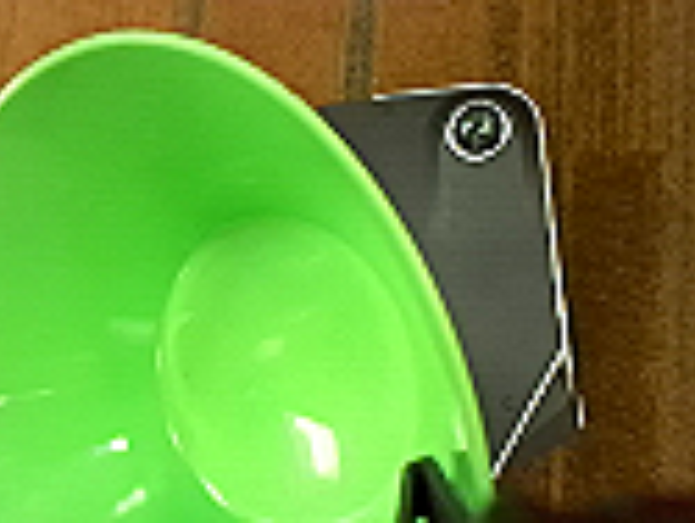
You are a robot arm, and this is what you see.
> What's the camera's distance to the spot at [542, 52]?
71 cm
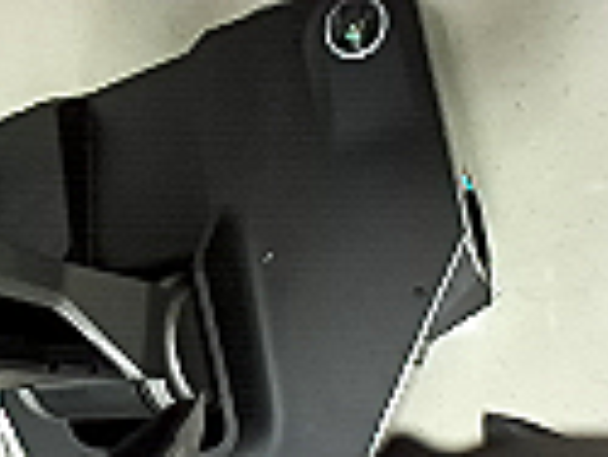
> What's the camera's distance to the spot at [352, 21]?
38 cm
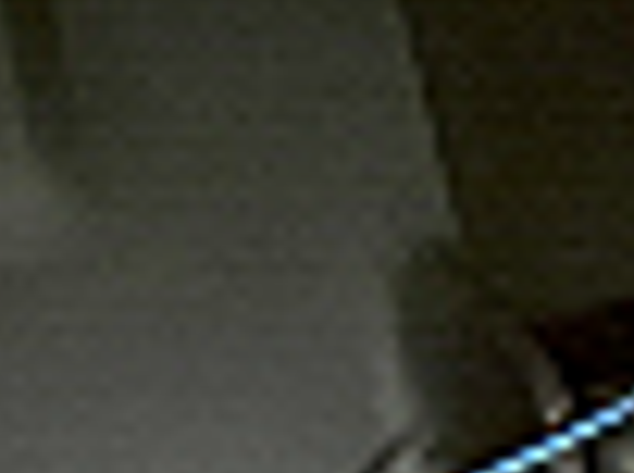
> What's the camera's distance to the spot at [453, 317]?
40 cm
